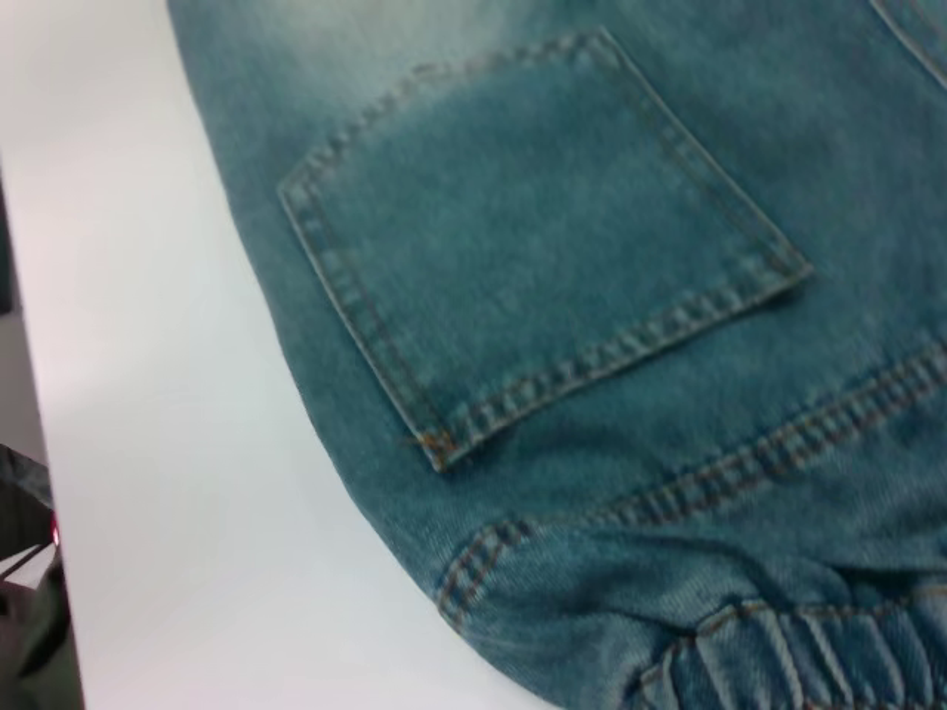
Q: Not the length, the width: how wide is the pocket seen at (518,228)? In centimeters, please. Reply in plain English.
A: From the image, the width of the pocket seen at (518,228) is estimated at 12.3 cm.
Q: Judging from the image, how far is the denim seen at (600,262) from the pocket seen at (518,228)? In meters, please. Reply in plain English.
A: The 3D distance between the denim seen at (600,262) and the pocket seen at (518,228) comes to 0.029 m.
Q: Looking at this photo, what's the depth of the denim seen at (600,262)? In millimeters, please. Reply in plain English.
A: The denim seen at (600,262) sits 272 mm from the camera.
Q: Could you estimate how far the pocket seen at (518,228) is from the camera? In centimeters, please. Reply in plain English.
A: The camera sees the pocket seen at (518,228) at a depth of 28.3 cm.
